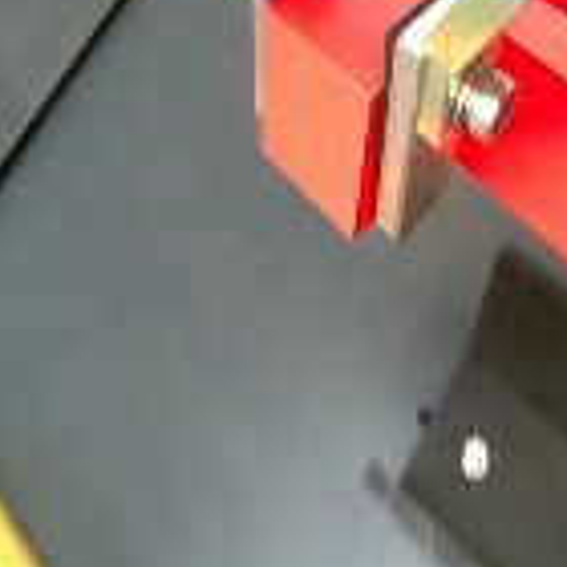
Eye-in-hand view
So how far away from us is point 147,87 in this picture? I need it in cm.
around 37.5 centimetres
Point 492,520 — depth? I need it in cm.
around 24.0 centimetres
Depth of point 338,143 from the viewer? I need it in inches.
around 5.4 inches
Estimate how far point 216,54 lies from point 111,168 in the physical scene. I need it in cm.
around 7.8 centimetres
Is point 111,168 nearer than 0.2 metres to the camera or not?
no
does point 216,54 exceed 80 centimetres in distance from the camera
no
